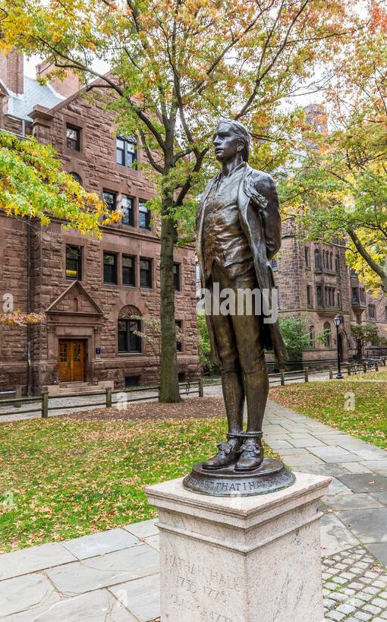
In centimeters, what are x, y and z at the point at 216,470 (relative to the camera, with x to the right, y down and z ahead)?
(15, 103, 285)

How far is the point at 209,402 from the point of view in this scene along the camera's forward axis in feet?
52.3

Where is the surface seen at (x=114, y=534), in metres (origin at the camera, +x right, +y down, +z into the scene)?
(-0.89, 2.54, 5.09)

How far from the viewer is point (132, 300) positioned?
79.7 ft

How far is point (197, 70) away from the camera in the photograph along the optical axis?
14.3 metres

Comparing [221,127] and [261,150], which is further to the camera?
[261,150]

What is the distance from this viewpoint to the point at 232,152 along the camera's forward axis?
3317 mm

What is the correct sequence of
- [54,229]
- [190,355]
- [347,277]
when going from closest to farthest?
[54,229] < [190,355] < [347,277]

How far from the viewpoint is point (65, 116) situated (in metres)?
23.0

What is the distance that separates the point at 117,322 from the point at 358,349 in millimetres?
27755

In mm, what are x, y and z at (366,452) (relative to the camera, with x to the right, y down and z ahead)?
(3265, 2670, 8121)

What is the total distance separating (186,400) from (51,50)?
38.7 ft

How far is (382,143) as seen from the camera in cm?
1499

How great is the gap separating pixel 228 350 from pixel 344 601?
233 cm

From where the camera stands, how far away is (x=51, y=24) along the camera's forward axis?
13379 mm

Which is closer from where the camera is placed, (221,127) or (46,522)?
(221,127)

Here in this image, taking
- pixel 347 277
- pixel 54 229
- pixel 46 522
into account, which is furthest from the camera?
pixel 347 277

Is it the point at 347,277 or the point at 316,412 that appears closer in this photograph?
the point at 316,412

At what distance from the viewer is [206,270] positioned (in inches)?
128

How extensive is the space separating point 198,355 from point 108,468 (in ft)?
63.4

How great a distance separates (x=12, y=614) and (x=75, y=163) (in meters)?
21.9

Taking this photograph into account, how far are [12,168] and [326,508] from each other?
793 cm

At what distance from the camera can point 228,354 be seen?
10.4 feet
